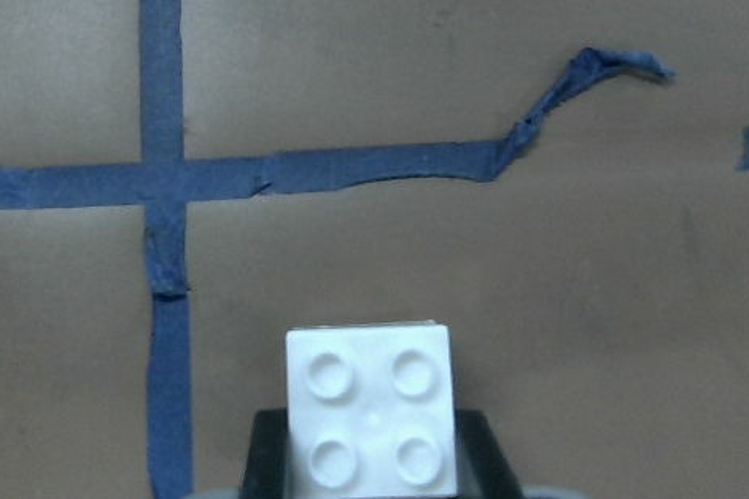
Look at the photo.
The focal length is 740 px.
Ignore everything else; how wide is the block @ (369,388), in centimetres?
3.1 cm
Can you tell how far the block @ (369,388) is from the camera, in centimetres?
14.1 cm
